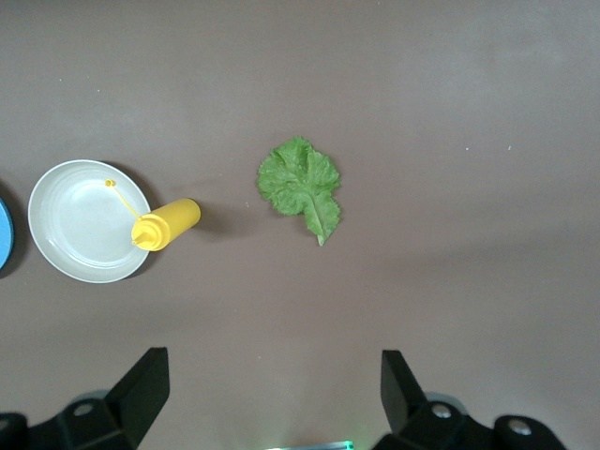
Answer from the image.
### Work out how far the surface at (101, 41) is from the surface at (132, 122). Answer in cm. Number only.
12.1

### Work out how far the surface at (327, 93) is from the surface at (472, 378). Answer in cm. Number only.
54.9

### Work out how far the surface at (249, 232) is from the surface at (142, 213). Answer in cm. Number only.
17.3

### Estimate the camera's range to the surface at (101, 41). Answer in cm. Number only.
53.4

### Check whether the distance from the camera to the surface at (327, 93) is below 20 cm.
nope

